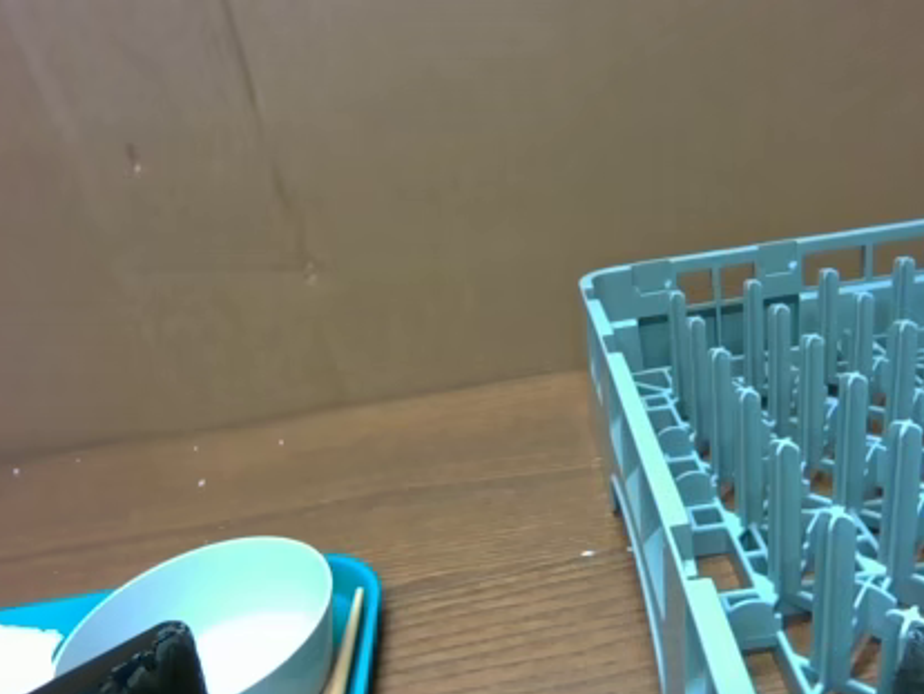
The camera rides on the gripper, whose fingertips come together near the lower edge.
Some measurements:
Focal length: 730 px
The separation between the fingertips and the bowl at <231, 637> measures 33.0cm.
